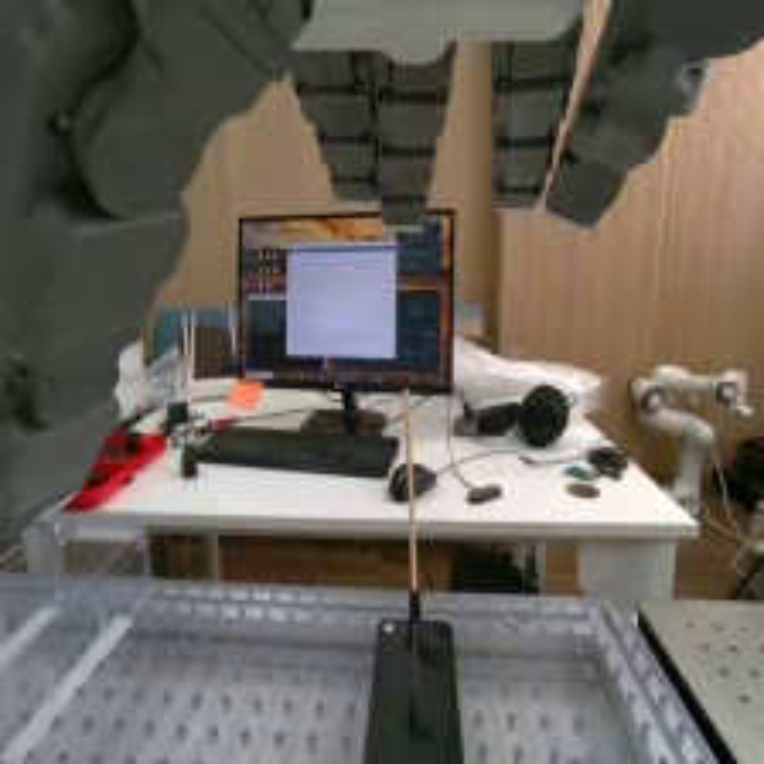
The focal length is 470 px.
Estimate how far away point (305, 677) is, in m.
0.38
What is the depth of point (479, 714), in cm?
35.1
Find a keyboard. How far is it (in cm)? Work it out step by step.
Position in the image: (247, 448)
Opposite edges: (203, 445), (393, 458)
Apparent size = sqrt((393 - 203)**2 + (458 - 445)**2) = 190 px
Real size ~ 41.3 cm
Depth = focal length * real size / apparent size = 470 * 41.3 / 190 = 102.2 cm
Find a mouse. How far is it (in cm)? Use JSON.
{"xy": [424, 479], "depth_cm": 83.2}
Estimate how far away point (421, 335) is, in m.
1.06
